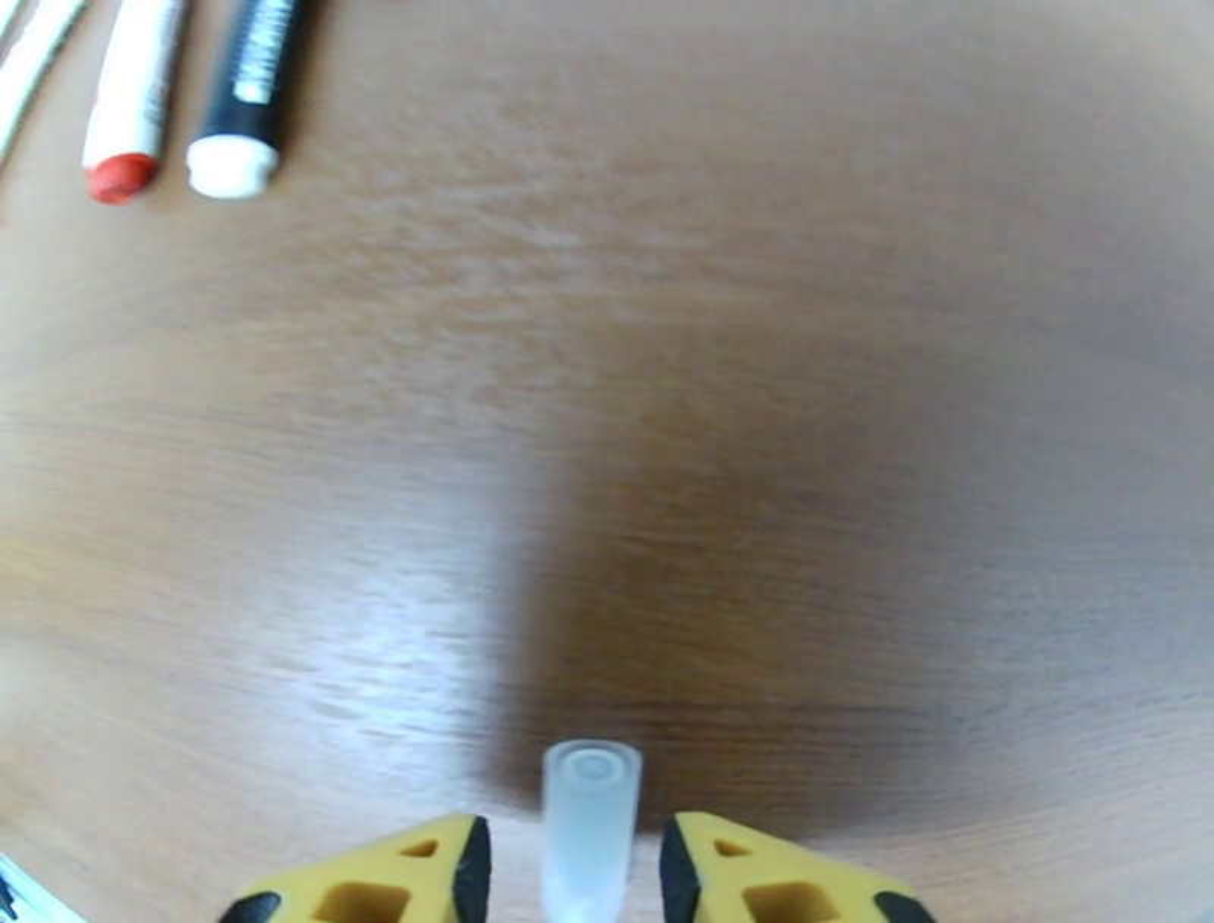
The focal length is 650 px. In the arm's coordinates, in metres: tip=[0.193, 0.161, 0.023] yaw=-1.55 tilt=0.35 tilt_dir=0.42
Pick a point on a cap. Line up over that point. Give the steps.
Cap: pixel (589, 805)
Where the gripper would land: (615, 781)
Error right in the image ~ -0.005 m
Error up in the image ~ -0.005 m
Image right, in the arm's axes = (cos(yaw), sin(yaw)) = (cos(-1.55), sin(-1.55)) = (0.021, -1.000)
Image up, in the arm's axes = (-sin(yaw), cos(yaw)) = (1.000, 0.021)
Move = error right * image right + error up * image up = -0.005 * (0.021, -1.000) + (-0.005) * (1.000, 0.021) = (-0.005, 0.005) m
Goal = tip + move = (0.193, 0.161) + (-0.005, 0.005) = (0.188, 0.166) m
Distance to move = sqrt((-0.005)**2 + 0.005**2) = 0.007 m
Lined up to begin with (within 0.02 m)? 0.007 < 0.02, so yes
